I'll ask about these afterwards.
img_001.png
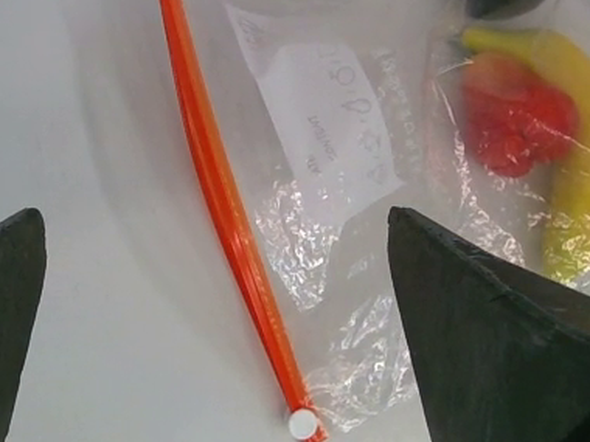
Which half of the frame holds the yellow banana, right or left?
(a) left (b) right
(b) right
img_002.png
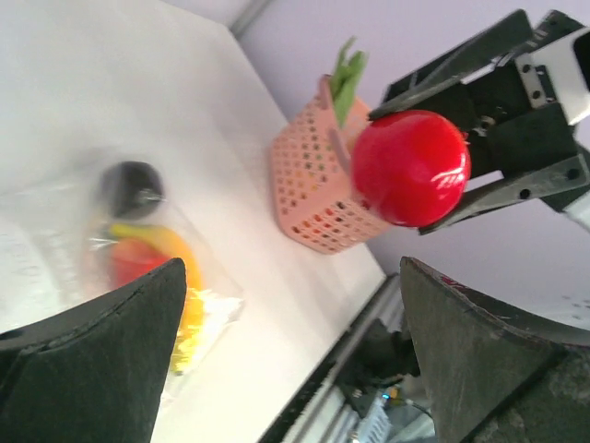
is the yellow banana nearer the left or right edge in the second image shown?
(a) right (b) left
(b) left
